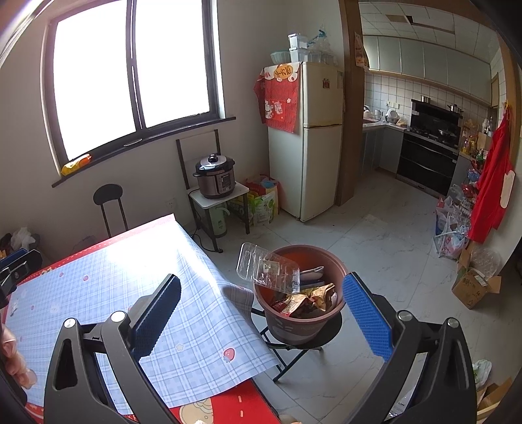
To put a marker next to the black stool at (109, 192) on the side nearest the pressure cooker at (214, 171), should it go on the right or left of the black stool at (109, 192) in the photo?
right

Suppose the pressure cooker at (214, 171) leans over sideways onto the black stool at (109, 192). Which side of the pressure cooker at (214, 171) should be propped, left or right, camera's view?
left

